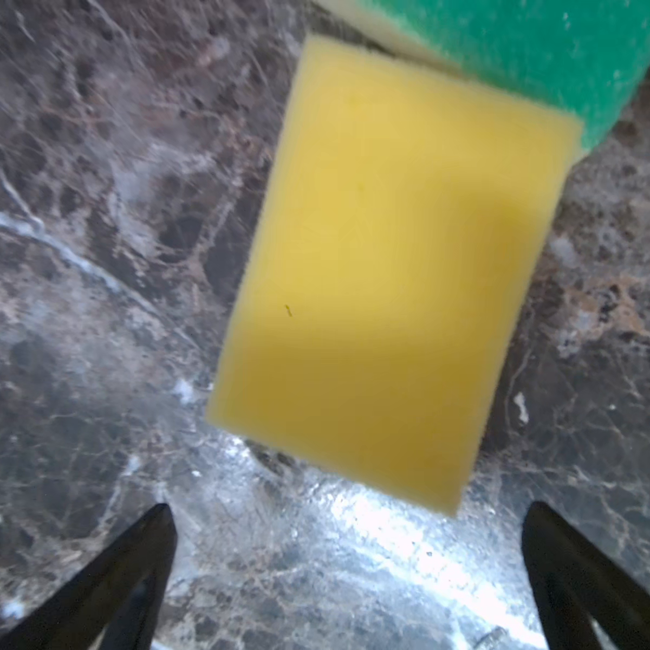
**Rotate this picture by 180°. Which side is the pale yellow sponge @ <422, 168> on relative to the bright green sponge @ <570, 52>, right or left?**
Right

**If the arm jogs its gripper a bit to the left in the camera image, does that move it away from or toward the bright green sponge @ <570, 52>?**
Away from

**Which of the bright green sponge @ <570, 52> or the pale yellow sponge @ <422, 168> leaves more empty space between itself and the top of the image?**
The pale yellow sponge

